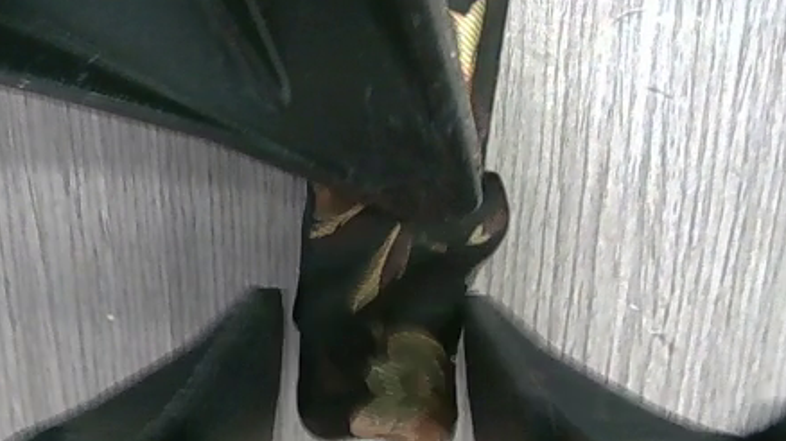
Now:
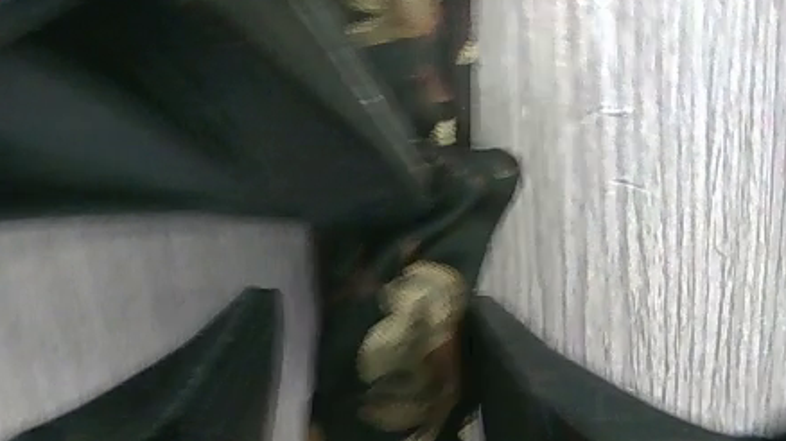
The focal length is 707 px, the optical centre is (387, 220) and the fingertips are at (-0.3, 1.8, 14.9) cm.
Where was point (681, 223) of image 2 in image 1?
[704, 139]
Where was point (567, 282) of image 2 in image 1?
[586, 188]
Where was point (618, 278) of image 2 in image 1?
[636, 190]
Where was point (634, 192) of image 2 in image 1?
[663, 101]
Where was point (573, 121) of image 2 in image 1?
[613, 21]
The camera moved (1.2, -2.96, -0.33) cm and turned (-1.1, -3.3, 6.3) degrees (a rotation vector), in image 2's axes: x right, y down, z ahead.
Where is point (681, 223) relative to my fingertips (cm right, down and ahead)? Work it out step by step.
In image 1: (704, 139)
Lens distortion: small
Corrected for the turn = (704, 139) rotated by (1.1, 3.3, -6.3) degrees = (743, 85)
Parallax in y = 85 - 223 = -138 px
Pixels from centre = 85 - 220 = -135 px
Depth = (focal length × move down - pixels from centre × move ahead) / parallax = (707 × (-2.96) - (-135) × (-0.33)) / (-138) = (-2092.72 - 44.55) / (-138) = -2137.27 / (-138) = 15.5 cm
Right of the camera = (x - centre x) × depth / focal length = (681 - 387) × 15.5 / 707 = 6.4 cm
Down from the camera = (y - centre y) × depth / focal length = (223 - 220) × 15.5 / 707 = 0.1 cm
From the fingertips = (right, down, depth) - fingertips = (6.4, 0.1, 15.5) - (-0.3, 1.8, 14.9) = (6.7, -1.7, 0.6) cm
Between the fingers? no
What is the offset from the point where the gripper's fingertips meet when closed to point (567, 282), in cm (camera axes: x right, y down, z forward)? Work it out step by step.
In image 1: (586, 188)
Lens distortion: small
Corrected for the turn = (586, 188) rotated by (1.1, 3.3, -6.3) degrees = (625, 149)
Parallax in y = 149 - 282 = -133 px
Pixels from centre = 149 - 220 = -71 px
Depth = (focal length × move down - pixels from centre × move ahead) / parallax = (707 × (-2.96) - (-71) × (-0.33)) / (-133) = (-2092.72 - 23.43) / (-133) = -2116.15 / (-133) = 15.9 cm
Right of the camera = (x - centre x) × depth / focal length = (567 - 387) × 15.9 / 707 = 4.0 cm
Down from the camera = (y - centre y) × depth / focal length = (282 - 220) × 15.9 / 707 = 1.4 cm
From the fingertips = (right, down, depth) - fingertips = (4.0, 1.4, 15.9) - (-0.3, 1.8, 14.9) = (4.3, -0.4, 1.0) cm
Between the fingers? maybe
